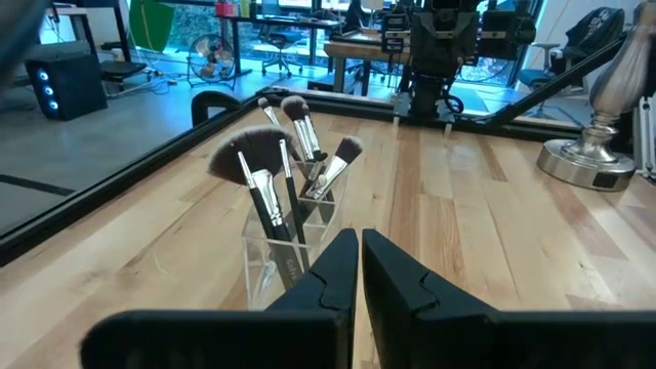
Q: Give me the difference in range between the spot at pixel x=584, y=32 and the spot at pixel x=499, y=258, the first being farther.
A: 2.350 m.
Q: What's the length of the vector from the spot at pixel x=186, y=144 to the spot at pixel x=529, y=251?
A: 0.494 m.
Q: What's the z-distance of the spot at pixel x=529, y=214 from the camera?
A: 0.425 m.
Q: Range to the spot at pixel x=542, y=67?
A: 3.172 m.
Q: Is it the case that the spot at pixel x=425, y=44 is closer to the camera than the spot at pixel x=529, y=251? Return a boolean.
A: False
Q: From this vantage point, how far off is the spot at pixel x=186, y=144?
A: 0.523 m.
Q: The spot at pixel x=584, y=32 is how far from the spot at pixel x=542, y=67?
A: 0.491 m.
Q: In three-dimensional space, how far apart are the spot at pixel x=499, y=258 and the spot at pixel x=529, y=214?
A: 0.120 m.
